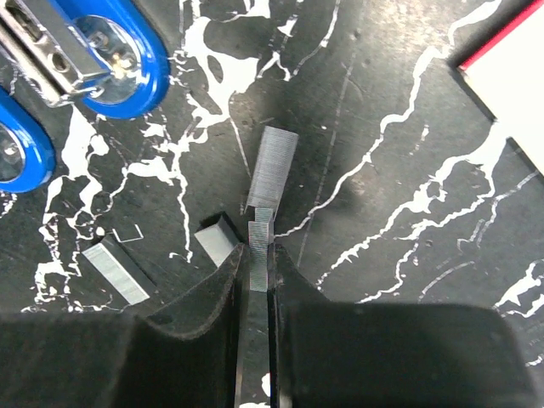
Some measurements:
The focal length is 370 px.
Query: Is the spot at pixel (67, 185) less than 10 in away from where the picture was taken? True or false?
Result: True.
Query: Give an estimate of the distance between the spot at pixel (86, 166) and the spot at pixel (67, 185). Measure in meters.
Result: About 0.015 m apart.
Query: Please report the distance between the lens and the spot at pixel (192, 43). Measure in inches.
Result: The spot at pixel (192, 43) sits about 5.1 in away.
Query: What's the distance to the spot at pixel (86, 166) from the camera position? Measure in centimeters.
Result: The camera is 15.7 cm from the spot at pixel (86, 166).
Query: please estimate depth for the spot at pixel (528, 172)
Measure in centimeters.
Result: 13.6 cm from the camera.
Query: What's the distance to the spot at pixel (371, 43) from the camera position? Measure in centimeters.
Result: It's roughly 12.2 cm from the lens.
